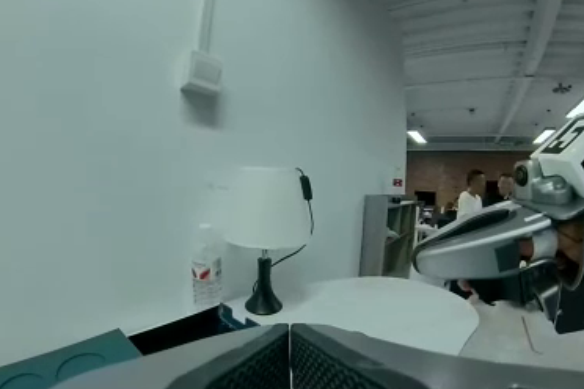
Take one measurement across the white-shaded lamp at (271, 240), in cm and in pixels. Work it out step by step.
Physical span ≈ 17.5 cm
Edge pixels: (226, 239), (306, 242)
Span in the image = √((306 - 226)² + (242 - 239)²) = 80 px
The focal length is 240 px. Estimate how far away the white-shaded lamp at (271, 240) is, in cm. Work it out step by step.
Depth = focal length · physical span / span in the image = 240 · 17.5 / 80 = 52.5 cm
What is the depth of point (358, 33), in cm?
112.4
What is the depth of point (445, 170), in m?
4.256
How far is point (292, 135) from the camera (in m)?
0.780
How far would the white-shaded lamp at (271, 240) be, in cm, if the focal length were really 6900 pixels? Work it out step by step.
Depth = focal length · physical span / span in the image = 6900 · 17.5 / 80 = 1509.4 cm
